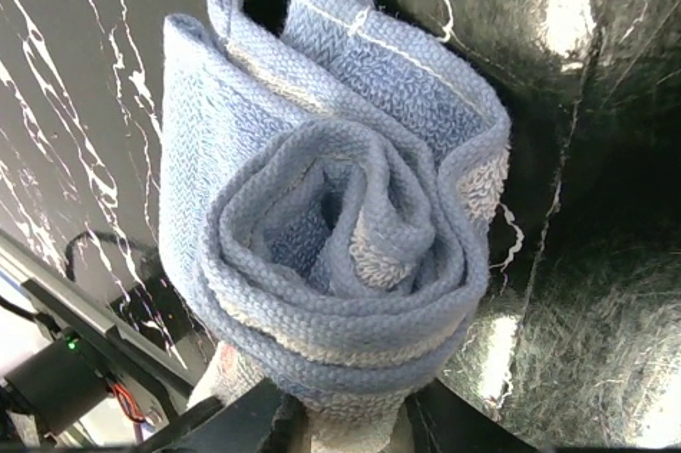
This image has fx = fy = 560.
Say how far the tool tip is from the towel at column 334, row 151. ~6.1 cm
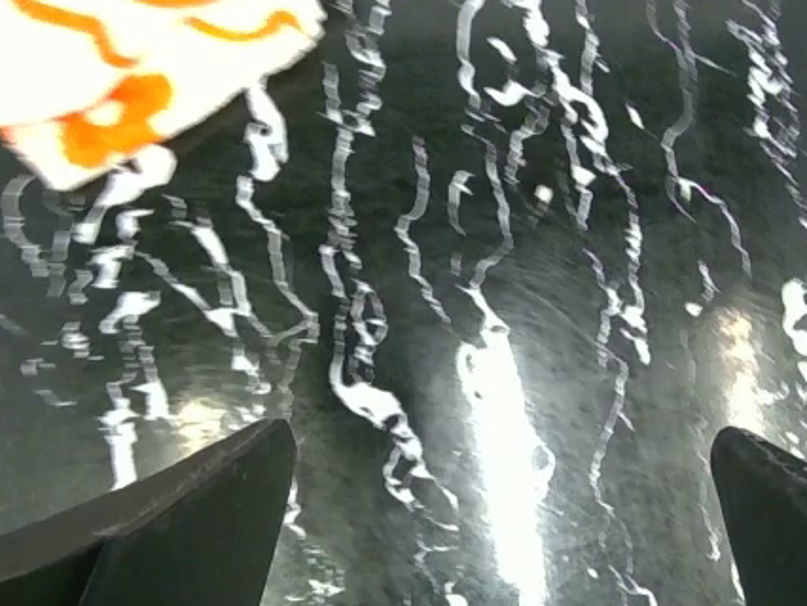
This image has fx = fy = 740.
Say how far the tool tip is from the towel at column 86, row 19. ~20.6 cm
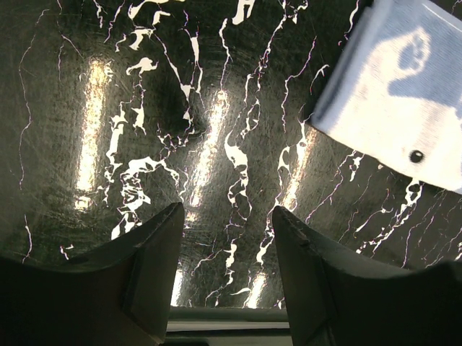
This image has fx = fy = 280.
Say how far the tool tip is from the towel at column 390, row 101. ~20.0 cm
